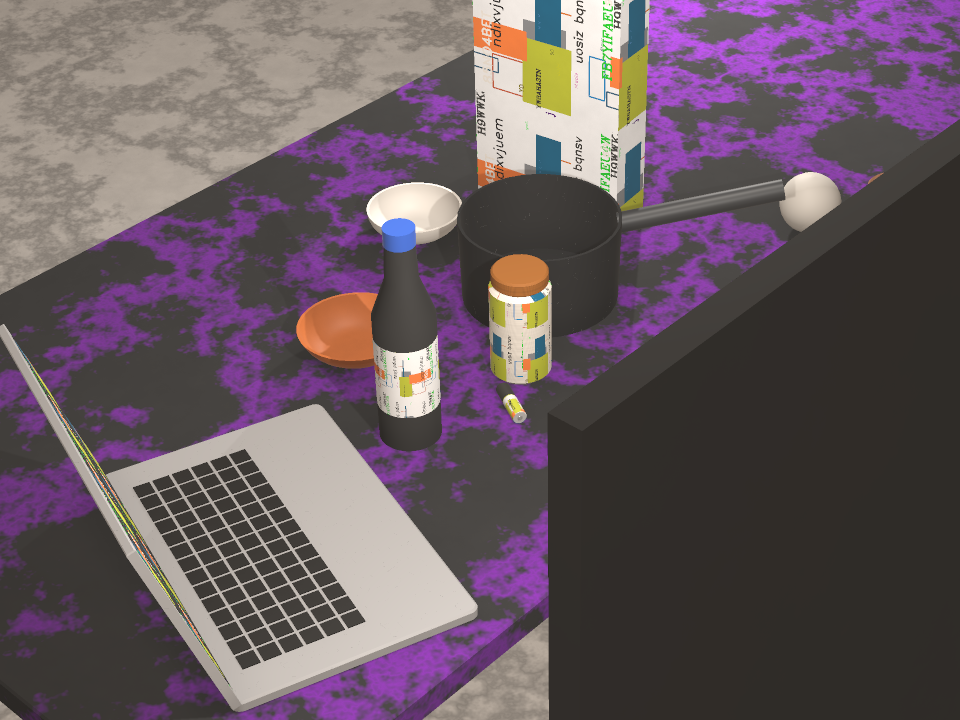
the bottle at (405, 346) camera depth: 167 cm
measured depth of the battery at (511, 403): 177 cm
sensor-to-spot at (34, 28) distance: 407 cm
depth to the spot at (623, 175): 200 cm
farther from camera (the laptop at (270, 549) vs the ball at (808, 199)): the ball
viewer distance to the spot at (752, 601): 101 cm
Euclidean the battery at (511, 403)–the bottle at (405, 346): 15 cm
